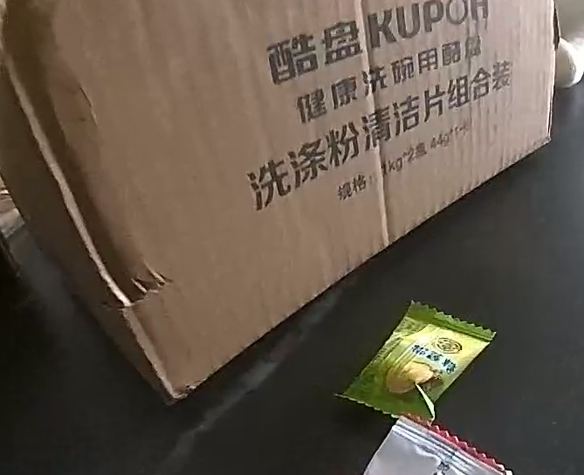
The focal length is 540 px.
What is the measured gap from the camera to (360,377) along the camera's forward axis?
15.5 centimetres

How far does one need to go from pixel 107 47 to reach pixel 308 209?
0.085 meters

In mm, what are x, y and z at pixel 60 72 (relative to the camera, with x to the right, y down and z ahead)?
(-53, -41, 112)

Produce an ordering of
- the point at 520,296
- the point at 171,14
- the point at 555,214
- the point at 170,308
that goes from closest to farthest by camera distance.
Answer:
the point at 171,14 < the point at 170,308 < the point at 520,296 < the point at 555,214

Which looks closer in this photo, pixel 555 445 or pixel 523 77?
pixel 555 445

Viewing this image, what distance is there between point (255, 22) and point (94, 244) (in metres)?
0.071

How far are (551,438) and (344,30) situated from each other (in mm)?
137

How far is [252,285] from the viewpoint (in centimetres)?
17.2

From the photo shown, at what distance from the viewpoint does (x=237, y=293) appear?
0.555ft

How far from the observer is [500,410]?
0.144 metres

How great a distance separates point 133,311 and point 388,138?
0.339 feet

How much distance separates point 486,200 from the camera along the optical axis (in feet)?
0.772

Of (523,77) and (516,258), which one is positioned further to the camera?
(523,77)

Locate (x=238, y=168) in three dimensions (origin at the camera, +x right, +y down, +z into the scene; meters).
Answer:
(-0.015, -0.020, 0.154)

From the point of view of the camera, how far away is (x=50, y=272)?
0.274 m

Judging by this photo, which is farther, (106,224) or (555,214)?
(555,214)

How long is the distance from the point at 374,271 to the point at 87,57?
135 mm

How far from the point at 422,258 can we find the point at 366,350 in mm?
52

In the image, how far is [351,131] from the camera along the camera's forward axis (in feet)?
0.574

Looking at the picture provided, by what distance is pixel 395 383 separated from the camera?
0.148 meters

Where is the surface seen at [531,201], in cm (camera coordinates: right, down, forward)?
(10.7, -2.1, 23.0)

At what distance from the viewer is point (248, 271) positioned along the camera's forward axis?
0.553ft

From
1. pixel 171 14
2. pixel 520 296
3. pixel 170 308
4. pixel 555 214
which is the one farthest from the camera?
pixel 555 214
